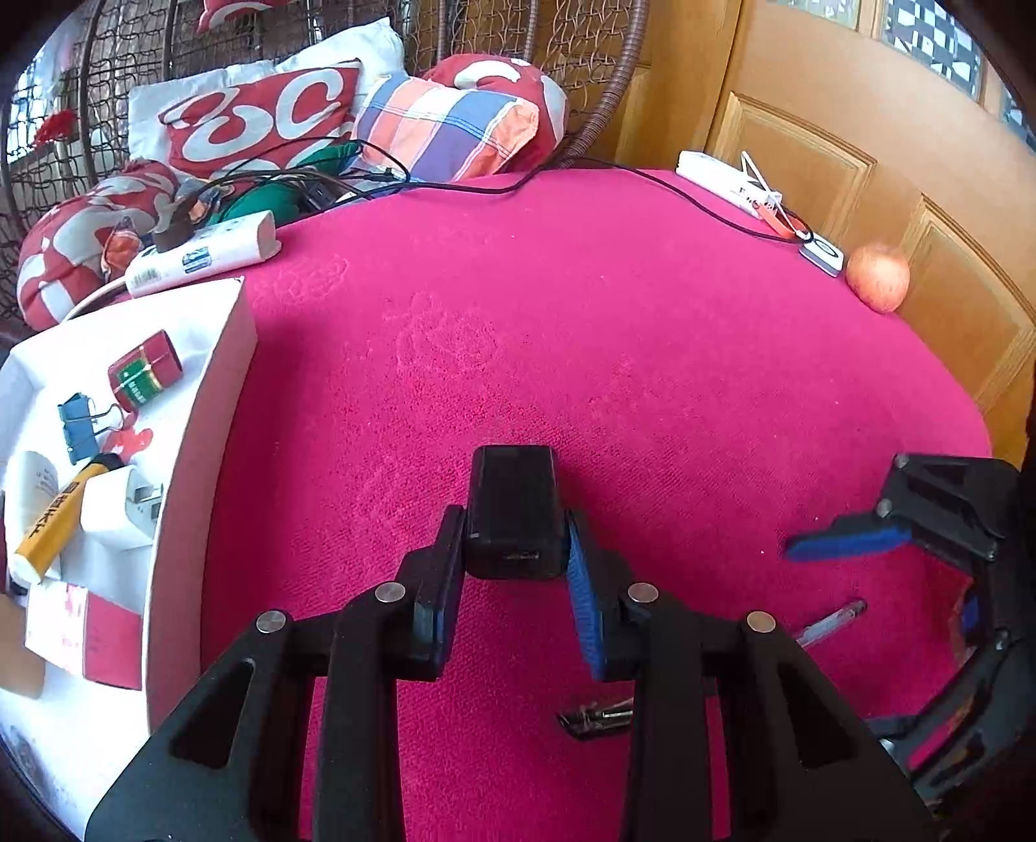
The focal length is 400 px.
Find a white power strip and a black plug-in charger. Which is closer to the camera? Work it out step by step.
White power strip: at (208, 250), depth ~ 20.0 cm
Black plug-in charger: at (515, 512), depth ~ 10.9 cm
Depths: 10.9 < 20.0
Closer to the camera: black plug-in charger
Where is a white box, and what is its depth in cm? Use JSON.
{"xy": [195, 454], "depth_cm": 11.0}
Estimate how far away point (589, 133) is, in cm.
38.8
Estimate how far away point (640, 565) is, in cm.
13.4
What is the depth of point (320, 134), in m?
0.49
